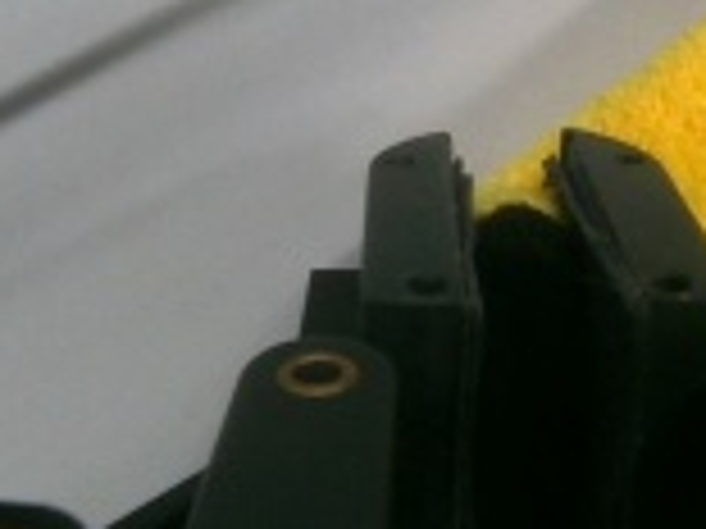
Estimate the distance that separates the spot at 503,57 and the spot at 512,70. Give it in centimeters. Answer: 0.2 centimetres.
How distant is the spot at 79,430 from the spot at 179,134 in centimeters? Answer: 3.5 centimetres.
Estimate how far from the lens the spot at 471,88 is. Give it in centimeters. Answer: 12.6 centimetres.
